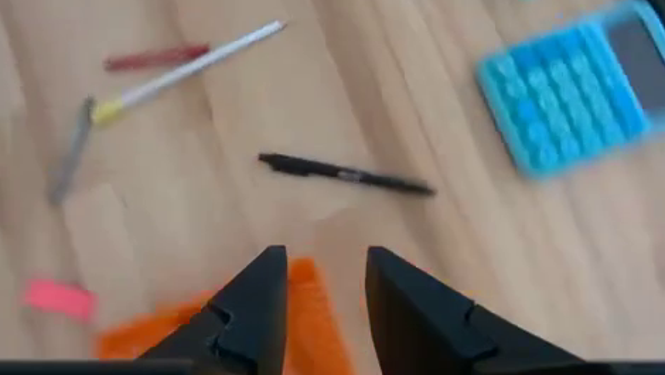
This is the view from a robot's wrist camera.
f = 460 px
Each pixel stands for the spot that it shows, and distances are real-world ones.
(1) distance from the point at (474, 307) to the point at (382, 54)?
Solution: 0.344 m
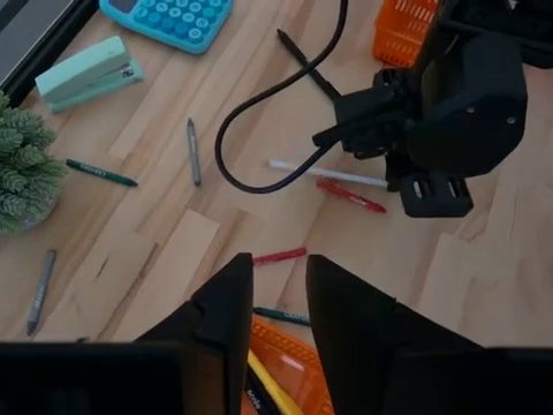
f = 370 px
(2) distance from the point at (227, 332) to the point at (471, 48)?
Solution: 0.251 m
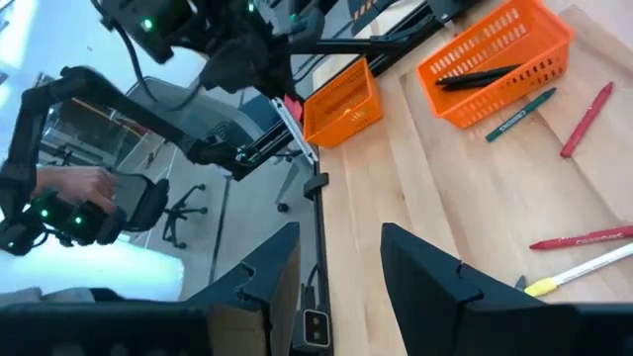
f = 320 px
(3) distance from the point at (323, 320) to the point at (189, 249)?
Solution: 2.670 m
